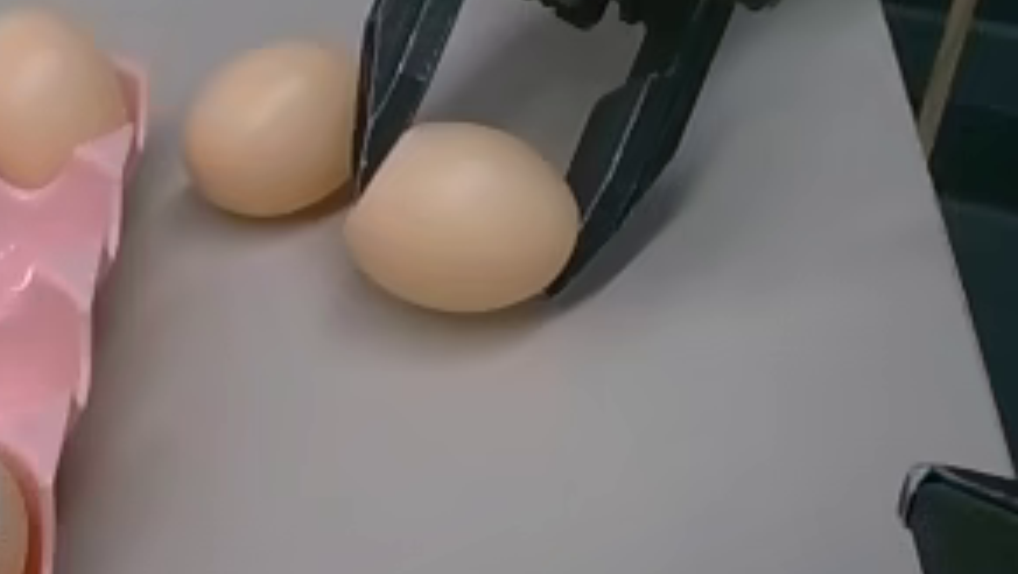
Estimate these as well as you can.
The real width of the egg at (463, 229) is roughly 4.2 cm.
The egg at (463, 229) is at a depth of 27.6 cm.
